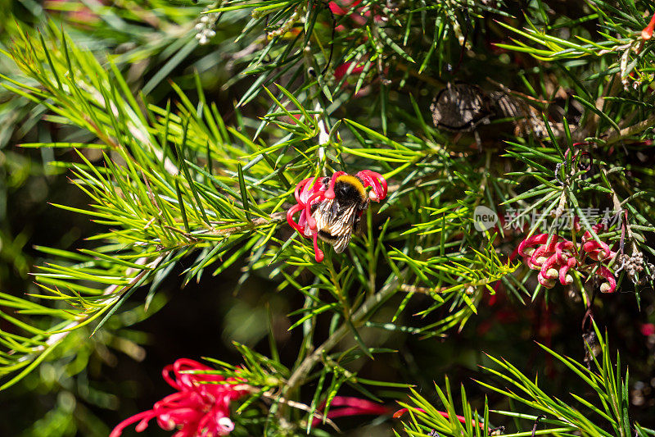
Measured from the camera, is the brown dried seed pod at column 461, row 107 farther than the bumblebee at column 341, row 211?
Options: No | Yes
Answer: Yes
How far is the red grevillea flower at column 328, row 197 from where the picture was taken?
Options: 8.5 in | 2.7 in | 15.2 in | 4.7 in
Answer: 8.5 in
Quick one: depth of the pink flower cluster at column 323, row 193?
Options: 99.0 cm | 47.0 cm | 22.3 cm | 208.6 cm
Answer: 22.3 cm
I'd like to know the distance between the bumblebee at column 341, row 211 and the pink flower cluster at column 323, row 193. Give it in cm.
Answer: 0.7 cm
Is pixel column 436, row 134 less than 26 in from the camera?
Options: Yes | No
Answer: Yes
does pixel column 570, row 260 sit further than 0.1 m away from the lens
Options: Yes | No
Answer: Yes
